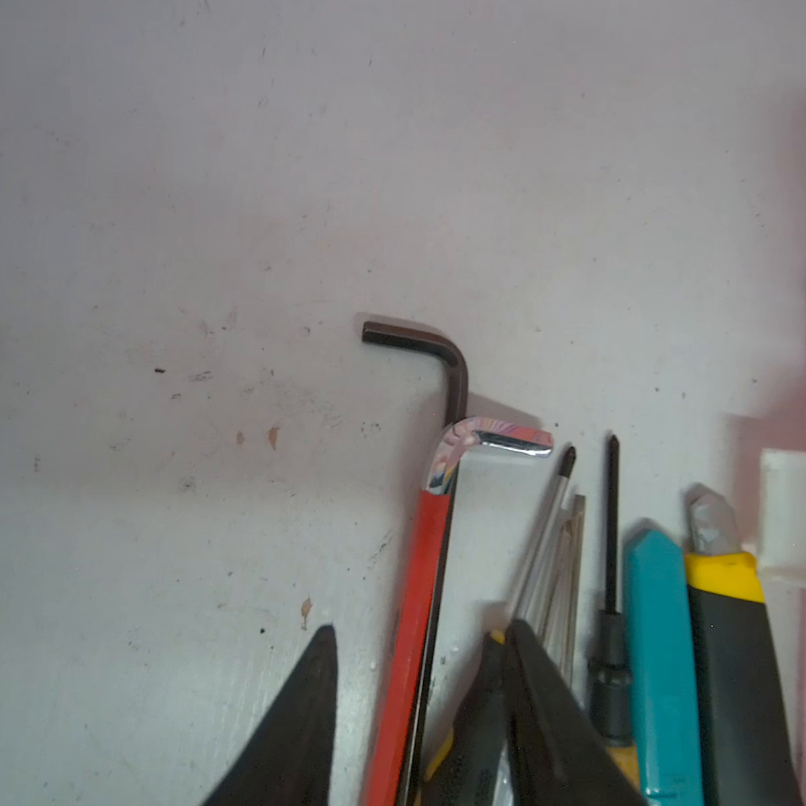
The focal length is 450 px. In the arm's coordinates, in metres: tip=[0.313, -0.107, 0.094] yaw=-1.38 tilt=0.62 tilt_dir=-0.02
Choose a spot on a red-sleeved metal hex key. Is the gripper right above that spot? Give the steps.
Red-sleeved metal hex key: pixel (428, 545)
Going straight down, the gripper lands at: (382, 566)
Gap right in the image ≈ 0.015 m
Gap up in the image ≈ 0.009 m
Image right, in the arm's axes = (cos(yaw), sin(yaw)) = (cos(-1.38), sin(-1.38)) = (0.190, -0.982)
Image up, in the arm's axes = (-sin(yaw), cos(yaw)) = (0.982, 0.190)
Move = gap right × image right + gap up × image up = 0.015 × (0.190, -0.982) + 0.009 × (0.982, 0.190) = (0.012, -0.013) m
Target = tip + move = (0.313, -0.107) + (0.012, -0.013) = (0.325, -0.120) m
Distance to move = √(0.012² + (-0.013)²) = 0.018 m
Lined up (within 0.02 m)? 0.018 < 0.02, so yes
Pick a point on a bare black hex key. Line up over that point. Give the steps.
Bare black hex key: pixel (456, 370)
Going straight down, the gripper lands at: (382, 566)
Gap right in the image ≈ 0.029 m
Gap up in the image ≈ 0.073 m
Image right, in the arm's axes = (cos(yaw), sin(yaw)) = (cos(-1.38), sin(-1.38)) = (0.190, -0.982)
Image up, in the arm's axes = (-sin(yaw), cos(yaw)) = (0.982, 0.190)
Move = gap right × image right + gap up × image up = 0.029 × (0.190, -0.982) + 0.073 × (0.982, 0.190) = (0.077, -0.015) m
Target = tip + move = (0.313, -0.107) + (0.077, -0.015) = (0.390, -0.122) m
Distance to move = √(0.077² + (-0.015)²) = 0.078 m
Lined up before moving (within 0.02 m)? 0.078 ≥ 0.02, so no
